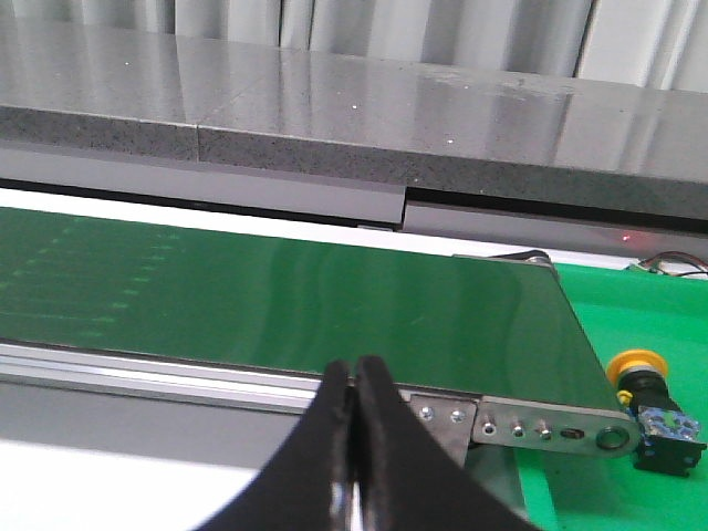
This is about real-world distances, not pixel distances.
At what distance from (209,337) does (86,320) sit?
69 mm

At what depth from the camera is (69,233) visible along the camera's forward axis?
1.283 feet

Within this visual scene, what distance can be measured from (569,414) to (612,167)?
37.2 centimetres

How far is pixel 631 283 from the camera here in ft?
1.603

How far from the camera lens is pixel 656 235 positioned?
23.20 inches

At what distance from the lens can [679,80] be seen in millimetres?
1082

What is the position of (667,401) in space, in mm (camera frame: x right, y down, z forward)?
(199, 93, 345)

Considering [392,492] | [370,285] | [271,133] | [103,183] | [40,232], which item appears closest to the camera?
[392,492]

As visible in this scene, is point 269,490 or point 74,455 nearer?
point 269,490

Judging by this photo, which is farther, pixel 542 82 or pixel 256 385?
pixel 542 82

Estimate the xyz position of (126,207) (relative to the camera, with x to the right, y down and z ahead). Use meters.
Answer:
(-0.242, -0.049, 0.592)

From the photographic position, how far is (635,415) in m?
0.339

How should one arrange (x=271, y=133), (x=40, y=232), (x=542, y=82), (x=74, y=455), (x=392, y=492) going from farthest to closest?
(x=542, y=82), (x=271, y=133), (x=40, y=232), (x=74, y=455), (x=392, y=492)

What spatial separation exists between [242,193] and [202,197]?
0.046m

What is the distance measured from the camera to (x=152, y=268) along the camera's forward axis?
1.180 feet

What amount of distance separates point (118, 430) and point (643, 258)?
54.4 centimetres

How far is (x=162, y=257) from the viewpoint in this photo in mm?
374

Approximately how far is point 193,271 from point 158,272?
2.1 centimetres

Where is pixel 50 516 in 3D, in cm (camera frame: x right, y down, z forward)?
(-15.2, 13.3, 27.7)

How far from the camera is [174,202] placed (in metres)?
0.612

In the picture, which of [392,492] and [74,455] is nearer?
[392,492]

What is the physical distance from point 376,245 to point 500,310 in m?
0.237

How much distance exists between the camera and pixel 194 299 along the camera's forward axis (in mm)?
332
